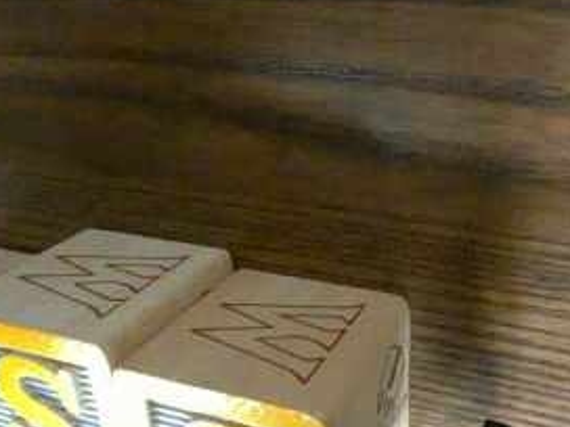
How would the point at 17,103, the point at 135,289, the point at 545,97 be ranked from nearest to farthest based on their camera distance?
the point at 545,97
the point at 135,289
the point at 17,103

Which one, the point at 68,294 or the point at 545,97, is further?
the point at 68,294

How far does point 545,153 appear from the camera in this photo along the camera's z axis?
8.4cm

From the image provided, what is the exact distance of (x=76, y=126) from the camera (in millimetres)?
121

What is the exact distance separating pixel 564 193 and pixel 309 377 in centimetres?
4.1

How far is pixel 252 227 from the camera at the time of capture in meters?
0.111

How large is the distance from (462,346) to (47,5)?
83mm

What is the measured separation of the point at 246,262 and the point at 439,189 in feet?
0.121

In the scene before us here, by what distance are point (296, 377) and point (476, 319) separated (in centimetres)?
3.0

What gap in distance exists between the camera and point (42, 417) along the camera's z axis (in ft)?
0.327

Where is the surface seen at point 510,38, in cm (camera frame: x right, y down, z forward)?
(2.8, -2.2, 8.1)

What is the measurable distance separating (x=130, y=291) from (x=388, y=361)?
0.038m

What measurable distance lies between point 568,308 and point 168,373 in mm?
54

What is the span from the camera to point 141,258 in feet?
0.373

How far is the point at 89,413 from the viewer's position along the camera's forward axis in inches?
3.76

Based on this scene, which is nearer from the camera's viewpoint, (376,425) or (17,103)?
(376,425)

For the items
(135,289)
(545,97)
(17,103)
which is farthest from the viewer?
(17,103)

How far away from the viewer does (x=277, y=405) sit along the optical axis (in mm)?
80

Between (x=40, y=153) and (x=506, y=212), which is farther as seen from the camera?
(x=40, y=153)

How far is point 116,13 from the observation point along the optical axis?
0.357 feet

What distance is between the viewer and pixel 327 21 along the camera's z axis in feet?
0.304

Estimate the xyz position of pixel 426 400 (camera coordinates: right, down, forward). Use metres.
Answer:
(0.023, 0.031, 0.107)

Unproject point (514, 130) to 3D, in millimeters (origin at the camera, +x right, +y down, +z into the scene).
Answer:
(30, -11, 85)
